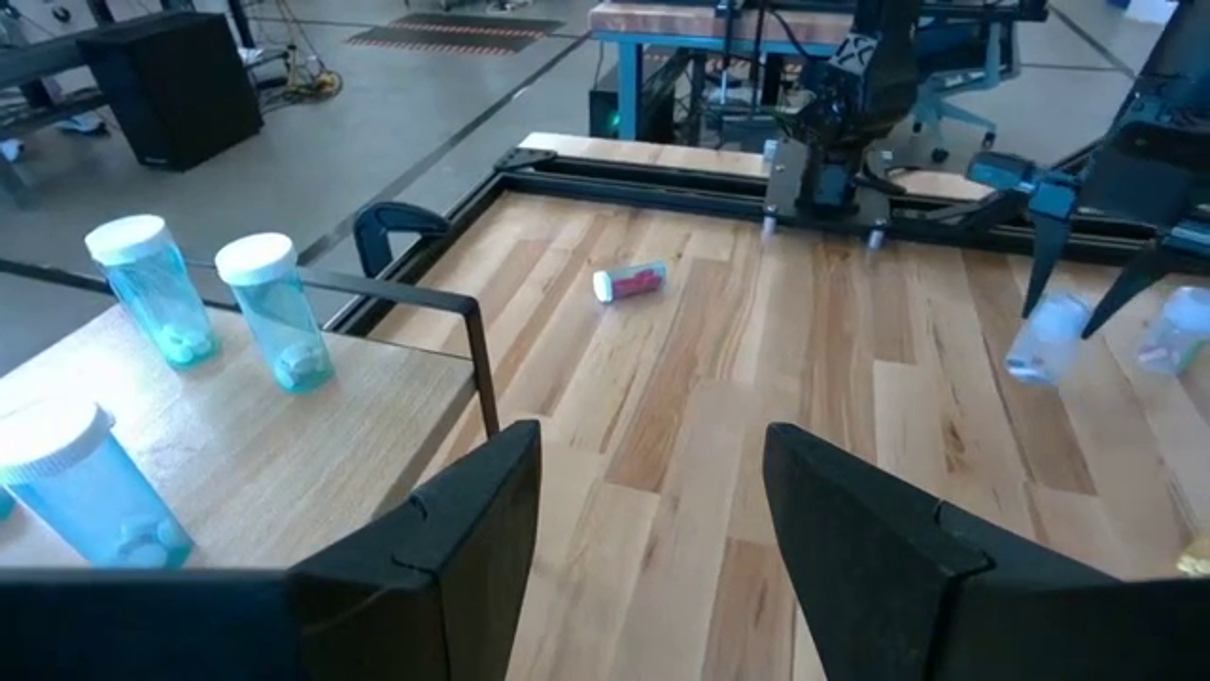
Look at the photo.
- sensor-to-white cap near (x=258, y=258) distance (centimeters): 22.3
- the white bottle near (x=1040, y=360) maximum length (centimeters): 7.1
- the white bottle near (x=1040, y=360) distance from lens (centimeters): 43.3
